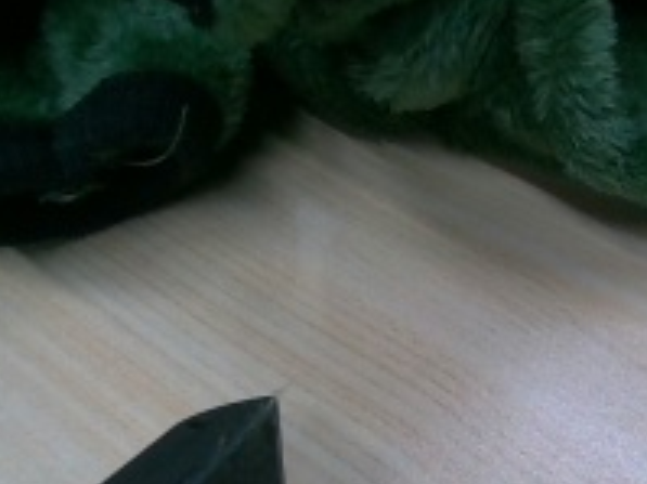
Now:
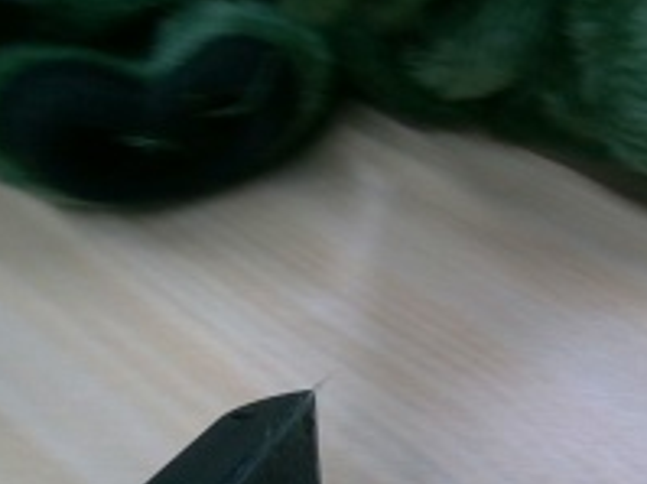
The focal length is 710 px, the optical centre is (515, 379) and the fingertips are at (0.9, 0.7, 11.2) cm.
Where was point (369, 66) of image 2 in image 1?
[311, 79]
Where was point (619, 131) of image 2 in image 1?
[573, 150]
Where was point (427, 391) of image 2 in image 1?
[370, 404]
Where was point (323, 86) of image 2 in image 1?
[249, 111]
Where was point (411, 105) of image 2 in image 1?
[356, 117]
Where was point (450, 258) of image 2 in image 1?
[397, 268]
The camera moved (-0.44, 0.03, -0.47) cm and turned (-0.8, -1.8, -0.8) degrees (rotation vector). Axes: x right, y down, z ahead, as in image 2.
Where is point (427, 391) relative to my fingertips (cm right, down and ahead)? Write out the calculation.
Same point in image 1: (370, 404)
Lens distortion: small
Without the rotation = (370, 404) rotated by (0.8, 1.8, 0.8) degrees = (393, 392)
Parallax in x = 393 - 427 = -34 px
Pixels from centre = 393 - 515 = -122 px
Depth = (focal length * move right - pixels from centre * move ahead) / parallax = (710 * (-0.44) - (-122) * (-0.47)) / (-34) = (-312.4 - 57.34) / (-34) = -369.74 / (-34) = 10.9 cm
Right of the camera = (x - centre x) * depth / focal length = (427 - 515) * 10.9 / 710 = -1.4 cm
Down from the camera = (y - centre y) * depth / focal length = (391 - 379) * 10.9 / 710 = 0.2 cm
From the fingertips = (right, down, depth) - fingertips = (-1.4, 0.2, 10.9) - (0.9, 0.7, 11.2) = (-2.3, -0.5, -0.3) cm
Between the fingers? maybe
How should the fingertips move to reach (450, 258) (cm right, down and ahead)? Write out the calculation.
Same point in image 1: (397, 268)
Lens distortion: small
Without the rotation = (397, 268) rotated by (0.8, 1.8, 0.8) degrees = (421, 257)
Parallax in x = 421 - 450 = -29 px
Pixels from centre = 421 - 515 = -94 px
Depth = (focal length * move right - pixels from centre * move ahead) / parallax = (710 * (-0.44) - (-94) * (-0.47)) / (-29) = (-312.4 - 44.18) / (-29) = -356.58 / (-29) = 12.3 cm
Right of the camera = (x - centre x) * depth / focal length = (450 - 515) * 12.3 / 710 = -1.1 cm
Down from the camera = (y - centre y) * depth / focal length = (258 - 379) * 12.3 / 710 = -2.1 cm
From the fingertips = (right, down, depth) - fingertips = (-1.1, -2.1, 12.3) - (0.9, 0.7, 11.2) = (-2.0, -2.8, 1.1) cm
Between the fingers? no
